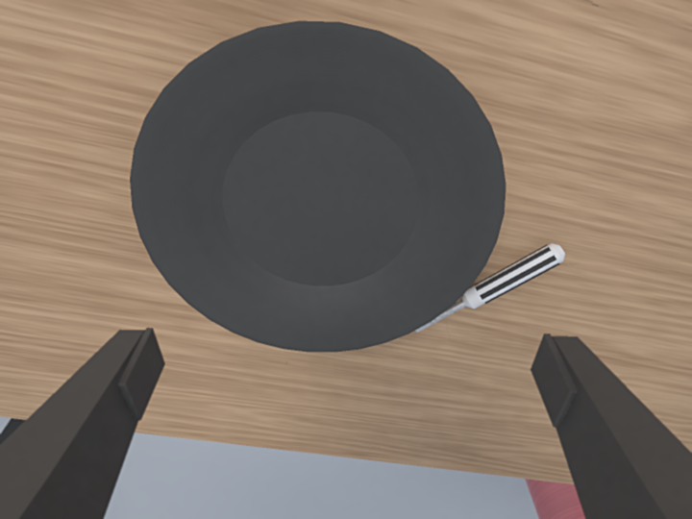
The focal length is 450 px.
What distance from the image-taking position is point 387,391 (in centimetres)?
31.8

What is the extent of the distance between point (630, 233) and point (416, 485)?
1723 mm

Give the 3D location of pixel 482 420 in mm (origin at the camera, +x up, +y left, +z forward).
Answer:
(-121, -103, 340)

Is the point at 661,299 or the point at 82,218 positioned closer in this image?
the point at 82,218

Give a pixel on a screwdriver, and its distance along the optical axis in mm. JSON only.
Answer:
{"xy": [506, 279], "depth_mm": 249}

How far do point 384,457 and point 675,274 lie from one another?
0.796ft

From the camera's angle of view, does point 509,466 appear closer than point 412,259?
No

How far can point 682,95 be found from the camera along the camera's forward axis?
0.666ft

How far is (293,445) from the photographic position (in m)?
0.35

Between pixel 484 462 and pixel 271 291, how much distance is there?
24.7 centimetres

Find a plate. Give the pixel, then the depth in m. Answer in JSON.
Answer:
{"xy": [317, 186], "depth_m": 0.221}

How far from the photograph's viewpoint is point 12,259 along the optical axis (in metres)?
0.25

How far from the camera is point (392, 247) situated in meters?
0.24

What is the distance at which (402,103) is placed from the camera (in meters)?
0.19

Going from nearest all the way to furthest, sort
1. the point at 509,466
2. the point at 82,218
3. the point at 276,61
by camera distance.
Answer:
the point at 276,61
the point at 82,218
the point at 509,466

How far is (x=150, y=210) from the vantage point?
212 mm

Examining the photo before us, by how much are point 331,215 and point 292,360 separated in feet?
0.38

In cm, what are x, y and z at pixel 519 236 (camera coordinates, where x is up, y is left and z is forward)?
(1.2, -9.4, 24.5)

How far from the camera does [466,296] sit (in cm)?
25.8
